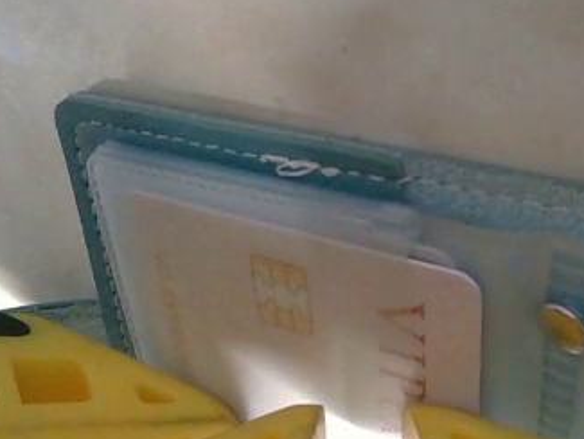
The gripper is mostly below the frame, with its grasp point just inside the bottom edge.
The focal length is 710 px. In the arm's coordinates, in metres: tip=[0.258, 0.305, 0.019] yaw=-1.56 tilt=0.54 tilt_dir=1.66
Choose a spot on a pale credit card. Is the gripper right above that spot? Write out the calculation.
Pale credit card: pixel (275, 315)
Going straight down, the gripper lands at: (379, 424)
Gap right in the image ≈ -0.016 m
Gap up in the image ≈ 0.013 m
Image right, in the arm's axes = (cos(yaw), sin(yaw)) = (cos(-1.56), sin(-1.56)) = (0.011, -1.000)
Image up, in the arm's axes = (-sin(yaw), cos(yaw)) = (1.000, 0.011)
Move = gap right * image right + gap up * image up = -0.016 * (0.011, -1.000) + 0.013 * (1.000, 0.011) = (0.013, 0.016) m
Target = tip + move = (0.258, 0.305) + (0.013, 0.016) = (0.271, 0.321) m
Length of the move = sqrt(0.013^2 + 0.016^2) = 0.021 m
Lined up (within 0.02 m)? 0.021 >= 0.02, so no
